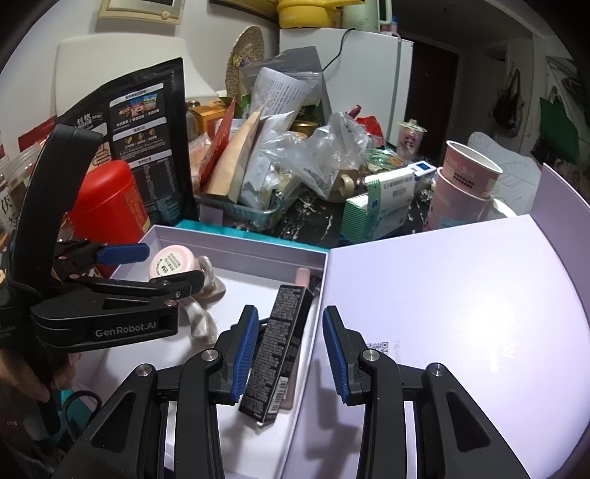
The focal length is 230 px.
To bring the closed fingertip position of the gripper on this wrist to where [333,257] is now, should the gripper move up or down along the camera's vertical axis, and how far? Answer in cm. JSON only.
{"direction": "up", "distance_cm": 3.1}

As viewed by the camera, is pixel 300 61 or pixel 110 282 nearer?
pixel 110 282

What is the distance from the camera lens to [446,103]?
7.259ft

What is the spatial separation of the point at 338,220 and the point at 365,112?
625 millimetres

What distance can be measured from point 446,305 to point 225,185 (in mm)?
288

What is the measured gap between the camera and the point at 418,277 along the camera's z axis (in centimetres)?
15.1

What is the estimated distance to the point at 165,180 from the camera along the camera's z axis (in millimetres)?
286

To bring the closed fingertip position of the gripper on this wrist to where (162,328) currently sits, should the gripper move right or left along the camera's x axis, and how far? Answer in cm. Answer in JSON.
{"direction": "left", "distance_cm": 7.1}

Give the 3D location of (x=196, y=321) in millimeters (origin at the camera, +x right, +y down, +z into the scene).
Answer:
(-87, 65, 190)

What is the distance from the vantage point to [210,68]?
475mm

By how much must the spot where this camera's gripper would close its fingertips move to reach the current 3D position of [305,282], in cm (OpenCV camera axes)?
(1.3, -0.6, 8.6)

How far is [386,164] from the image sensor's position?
15.01 inches

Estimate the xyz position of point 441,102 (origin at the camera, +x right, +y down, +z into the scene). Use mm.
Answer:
(2221, -2194, 2249)

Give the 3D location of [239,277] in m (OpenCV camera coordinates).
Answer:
(-0.062, 0.032, 0.267)

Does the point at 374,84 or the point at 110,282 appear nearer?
the point at 110,282

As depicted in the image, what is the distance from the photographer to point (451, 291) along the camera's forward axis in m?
0.13

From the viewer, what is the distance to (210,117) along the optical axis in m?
0.41

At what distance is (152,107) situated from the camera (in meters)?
0.22

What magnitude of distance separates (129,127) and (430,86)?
3742 mm

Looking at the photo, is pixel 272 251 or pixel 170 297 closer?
pixel 170 297

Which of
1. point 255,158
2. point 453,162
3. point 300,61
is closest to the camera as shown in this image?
point 453,162

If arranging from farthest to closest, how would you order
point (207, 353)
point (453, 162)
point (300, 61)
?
point (300, 61), point (453, 162), point (207, 353)

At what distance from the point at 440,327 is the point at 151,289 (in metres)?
0.18

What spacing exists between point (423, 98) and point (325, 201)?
3.49 meters

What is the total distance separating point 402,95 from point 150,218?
0.89 metres

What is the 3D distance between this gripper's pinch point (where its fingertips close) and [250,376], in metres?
0.08

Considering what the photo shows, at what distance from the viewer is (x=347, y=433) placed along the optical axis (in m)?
0.09
